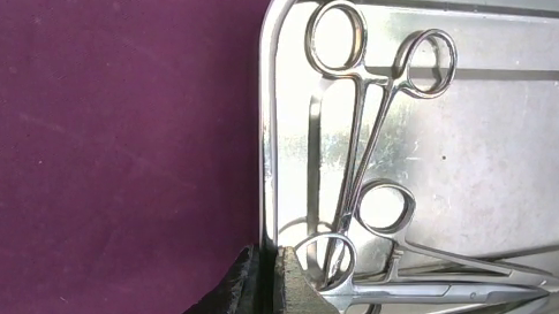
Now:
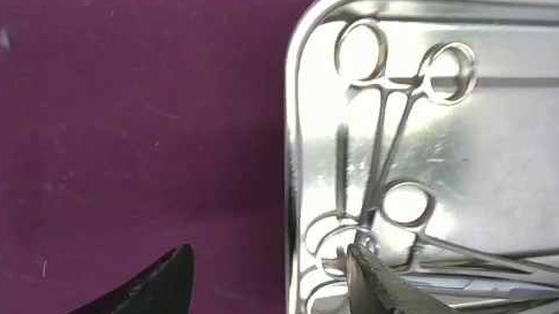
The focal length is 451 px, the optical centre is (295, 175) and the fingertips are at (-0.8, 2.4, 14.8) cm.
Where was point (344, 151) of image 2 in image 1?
[316, 149]
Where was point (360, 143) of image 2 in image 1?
[334, 140]
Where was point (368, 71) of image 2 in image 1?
[343, 60]
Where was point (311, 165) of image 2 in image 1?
[283, 165]
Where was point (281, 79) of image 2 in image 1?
[256, 67]
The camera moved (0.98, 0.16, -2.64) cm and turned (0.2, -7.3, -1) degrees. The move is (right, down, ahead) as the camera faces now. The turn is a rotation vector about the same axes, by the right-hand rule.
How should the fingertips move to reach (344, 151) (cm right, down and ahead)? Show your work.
Match in image 1: (316, 149)
Lens distortion: small
With the camera's turn undone = (316, 149) rotated by (-0.2, 7.3, 1) degrees = (375, 151)
Disparity in x = 375 - 344 = 31 px
Pixels from centre = 375 - 295 = 80 px
Depth = (focal length × move right - pixels from centre × move ahead) / disparity = (451 × 0.98 - 80 × (-2.64)) / 31 = (441.98 - (-211.2)) / 31 = 653.18 / 31 = 21.1 cm
Right of the camera = (x - centre x) × depth / focal length = (344 - 295) × 21.1 / 451 = 2.3 cm
Down from the camera = (y - centre y) × depth / focal length = (151 - 175) × 21.1 / 451 = -1.1 cm
Offset = (right, down, depth) - fingertips = (2.3, -1.1, 21.1) - (-0.8, 2.4, 14.8) = (3.1, -3.5, 6.3) cm
Is that point where the fingertips would close? no
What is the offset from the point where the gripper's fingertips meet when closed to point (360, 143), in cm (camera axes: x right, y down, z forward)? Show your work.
Match in image 1: (334, 140)
Lens distortion: small
With the camera's turn undone = (334, 140) rotated by (-0.2, 7.3, 1) degrees = (393, 142)
Disparity in x = 393 - 360 = 33 px
Pixels from centre = 393 - 295 = 98 px
Depth = (focal length × move right - pixels from centre × move ahead) / disparity = (451 × 0.98 - 98 × (-2.64)) / 33 = (441.98 - (-258.72)) / 33 = 700.7 / 33 = 21.2 cm
Right of the camera = (x - centre x) × depth / focal length = (360 - 295) × 21.2 / 451 = 3.1 cm
Down from the camera = (y - centre y) × depth / focal length = (143 - 175) × 21.2 / 451 = -1.5 cm
Offset = (right, down, depth) - fingertips = (3.1, -1.5, 21.2) - (-0.8, 2.4, 14.8) = (3.9, -3.9, 6.4) cm
Is that point where the fingertips would close? no
